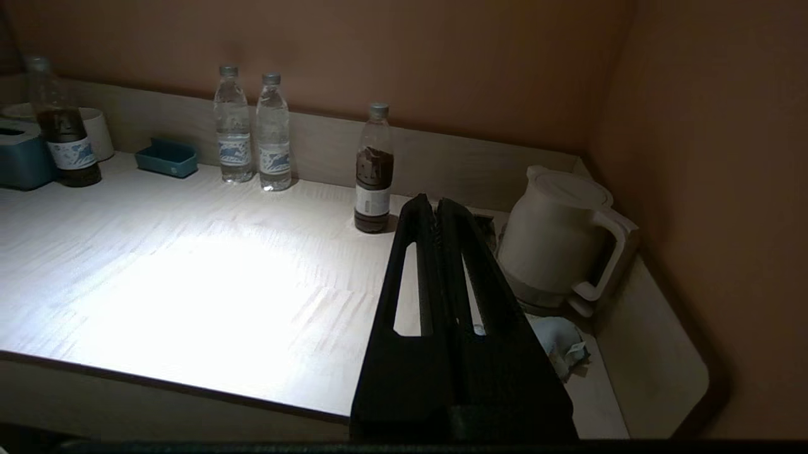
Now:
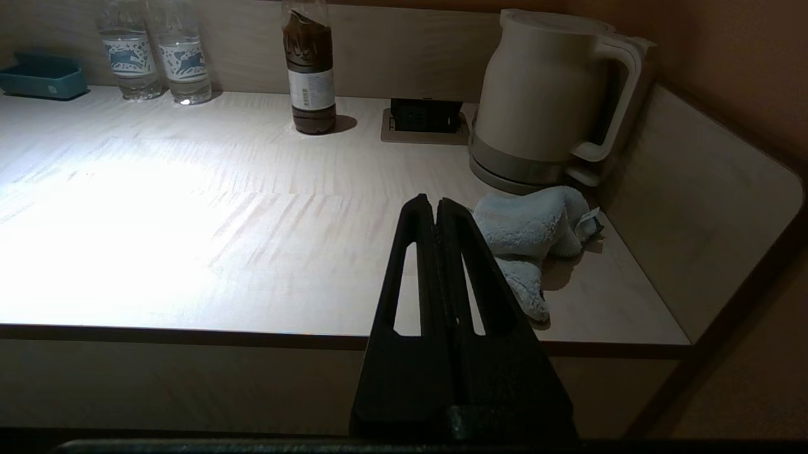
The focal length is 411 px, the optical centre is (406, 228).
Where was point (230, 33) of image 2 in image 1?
[313, 139]
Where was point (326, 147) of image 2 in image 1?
[378, 247]
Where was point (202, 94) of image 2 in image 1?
[283, 181]
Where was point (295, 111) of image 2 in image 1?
[357, 214]
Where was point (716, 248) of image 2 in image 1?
[662, 398]
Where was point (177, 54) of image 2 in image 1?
[271, 155]
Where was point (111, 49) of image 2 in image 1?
[222, 146]
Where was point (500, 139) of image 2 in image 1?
[516, 267]
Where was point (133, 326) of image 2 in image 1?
[236, 394]
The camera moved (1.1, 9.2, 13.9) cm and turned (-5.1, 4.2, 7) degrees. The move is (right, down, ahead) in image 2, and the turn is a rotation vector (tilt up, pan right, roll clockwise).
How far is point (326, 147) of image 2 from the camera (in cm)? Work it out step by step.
In image 1: (378, 247)
Lens distortion: small
Corrected for the turn = (378, 247) rotated by (5.1, -4.2, -7) degrees = (348, 216)
Parallax in y = 216 - 147 = 69 px
Pixels from centre = 216 - 228 = -12 px
Depth = (focal length * move down - pixels from centre * move ahead) / parallax = (411 * 9.2 - (-12) * 13.9) / 69 = (3781.2 - (-166.8)) / 69 = 3948 / 69 = 57.2 cm
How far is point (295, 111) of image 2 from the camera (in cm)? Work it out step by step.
In image 1: (357, 214)
Lens distortion: small
Corrected for the turn = (357, 214) rotated by (5.1, -4.2, -7) degrees = (322, 185)
Parallax in y = 185 - 111 = 74 px
Pixels from centre = 185 - 228 = -43 px
Depth = (focal length * move down - pixels from centre * move ahead) / parallax = (411 * 9.2 - (-43) * 13.9) / 74 = (3781.2 - (-597.7)) / 74 = 4378.9 / 74 = 59.2 cm
